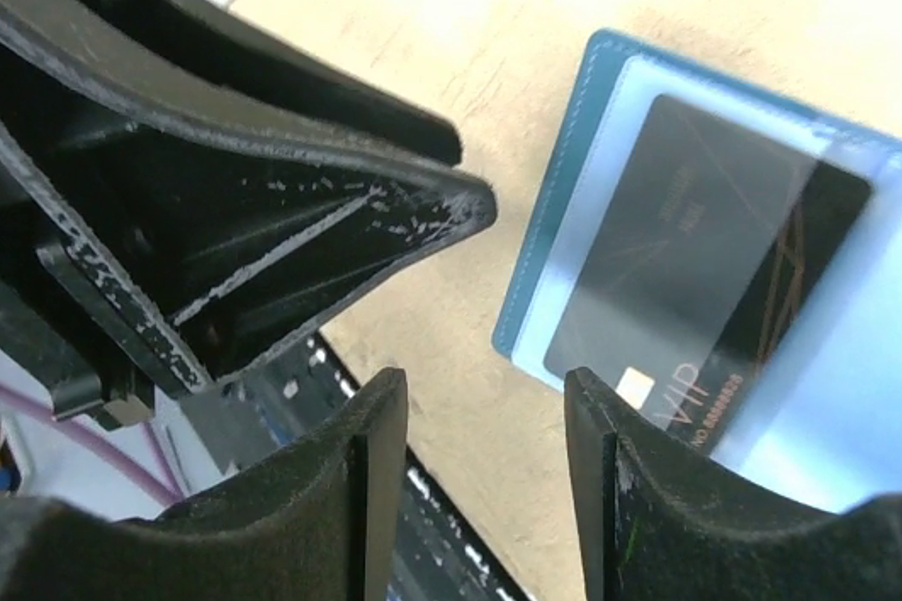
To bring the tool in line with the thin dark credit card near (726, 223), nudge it right.
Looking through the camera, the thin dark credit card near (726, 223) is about 16.1 centimetres away.
